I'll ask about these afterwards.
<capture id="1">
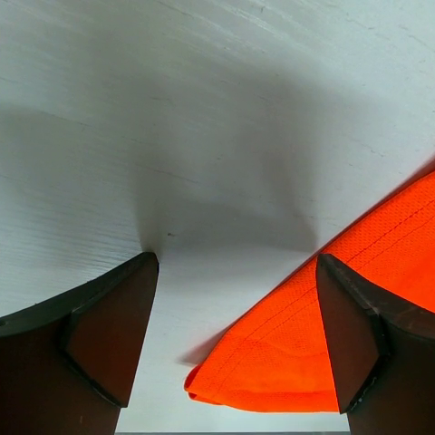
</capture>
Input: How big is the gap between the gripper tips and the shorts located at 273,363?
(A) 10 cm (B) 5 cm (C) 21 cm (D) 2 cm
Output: A
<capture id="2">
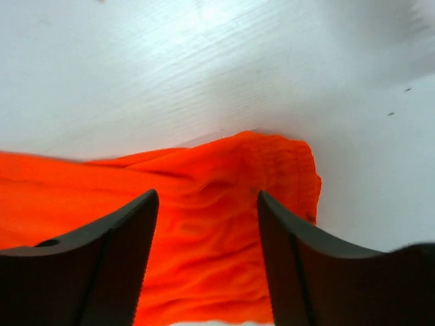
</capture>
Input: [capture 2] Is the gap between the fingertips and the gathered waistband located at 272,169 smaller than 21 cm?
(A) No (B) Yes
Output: B
